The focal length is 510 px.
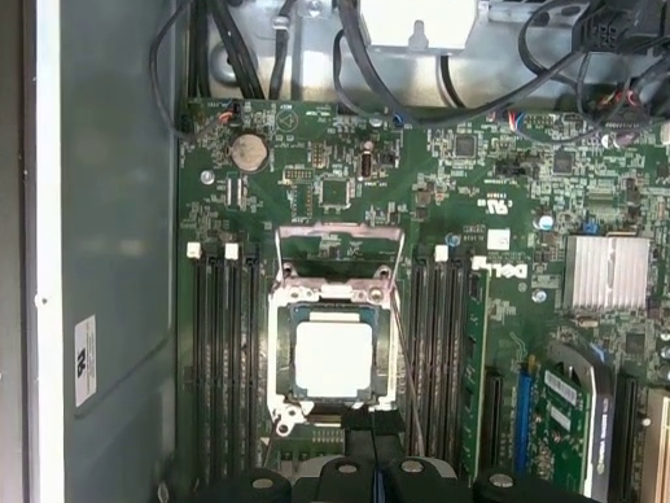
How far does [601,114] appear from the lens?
0.945 feet

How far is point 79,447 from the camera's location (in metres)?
0.190

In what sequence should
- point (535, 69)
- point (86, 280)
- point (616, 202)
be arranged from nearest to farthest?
1. point (86, 280)
2. point (535, 69)
3. point (616, 202)

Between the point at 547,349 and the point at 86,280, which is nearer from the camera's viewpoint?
the point at 86,280

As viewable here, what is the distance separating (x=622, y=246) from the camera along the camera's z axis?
29.3cm

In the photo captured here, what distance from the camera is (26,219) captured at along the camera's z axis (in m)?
0.146

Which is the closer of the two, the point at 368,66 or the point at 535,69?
the point at 368,66

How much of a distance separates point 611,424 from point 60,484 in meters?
0.230

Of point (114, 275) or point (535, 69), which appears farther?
point (535, 69)

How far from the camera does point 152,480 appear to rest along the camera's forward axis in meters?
0.286

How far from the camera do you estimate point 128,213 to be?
22.8 cm

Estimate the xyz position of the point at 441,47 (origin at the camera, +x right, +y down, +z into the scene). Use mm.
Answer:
(44, -85, 209)

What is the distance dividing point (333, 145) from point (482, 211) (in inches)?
3.75

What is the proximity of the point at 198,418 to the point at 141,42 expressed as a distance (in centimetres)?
20.8

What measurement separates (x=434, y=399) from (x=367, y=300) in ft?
0.243

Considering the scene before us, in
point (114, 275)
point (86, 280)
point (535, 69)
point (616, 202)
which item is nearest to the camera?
point (86, 280)

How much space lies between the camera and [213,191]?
295 millimetres

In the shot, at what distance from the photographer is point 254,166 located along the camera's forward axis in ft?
0.944

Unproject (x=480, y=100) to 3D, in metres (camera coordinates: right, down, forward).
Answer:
(0.088, -0.091, 0.305)

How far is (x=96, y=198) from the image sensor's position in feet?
0.635

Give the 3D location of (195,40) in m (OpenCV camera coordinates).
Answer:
(-0.082, -0.124, 0.298)

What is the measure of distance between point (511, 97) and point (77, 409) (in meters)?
0.256

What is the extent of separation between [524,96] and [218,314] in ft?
0.697
